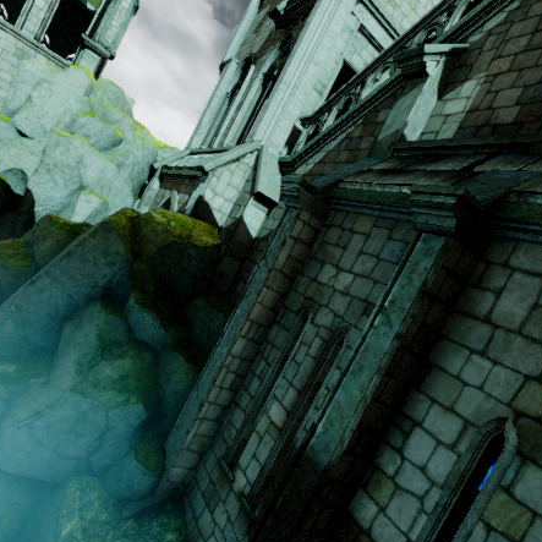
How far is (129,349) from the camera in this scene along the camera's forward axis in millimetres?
7551

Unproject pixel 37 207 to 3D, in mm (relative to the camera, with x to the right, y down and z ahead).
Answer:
(-8996, -2415, 15073)

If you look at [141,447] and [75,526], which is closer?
[75,526]

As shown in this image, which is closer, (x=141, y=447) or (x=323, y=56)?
(x=141, y=447)

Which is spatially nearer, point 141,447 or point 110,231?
point 141,447

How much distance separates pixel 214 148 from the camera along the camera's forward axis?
1476cm

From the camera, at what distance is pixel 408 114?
7.57 meters

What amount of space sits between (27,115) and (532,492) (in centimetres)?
1884

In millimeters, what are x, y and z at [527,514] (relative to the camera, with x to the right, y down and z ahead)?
(2164, 2058, 3219)

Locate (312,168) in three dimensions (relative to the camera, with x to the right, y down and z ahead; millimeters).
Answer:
(1069, -2654, 10397)

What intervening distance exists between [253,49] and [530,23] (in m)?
12.2

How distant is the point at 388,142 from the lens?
25.2ft

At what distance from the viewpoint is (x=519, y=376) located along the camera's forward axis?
12.2 feet

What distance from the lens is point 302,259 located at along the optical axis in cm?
716

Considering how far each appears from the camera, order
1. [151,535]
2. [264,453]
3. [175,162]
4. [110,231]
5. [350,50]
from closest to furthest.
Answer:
[264,453]
[151,535]
[110,231]
[350,50]
[175,162]

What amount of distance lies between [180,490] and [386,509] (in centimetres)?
439

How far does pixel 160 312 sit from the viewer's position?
27.2ft

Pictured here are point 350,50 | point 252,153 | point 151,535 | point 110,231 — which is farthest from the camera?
point 350,50

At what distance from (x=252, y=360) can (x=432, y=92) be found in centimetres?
606

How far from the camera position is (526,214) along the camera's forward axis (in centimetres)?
413

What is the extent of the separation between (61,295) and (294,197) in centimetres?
503

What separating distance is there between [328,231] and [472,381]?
3.66 metres

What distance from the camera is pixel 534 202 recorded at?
4.13 metres
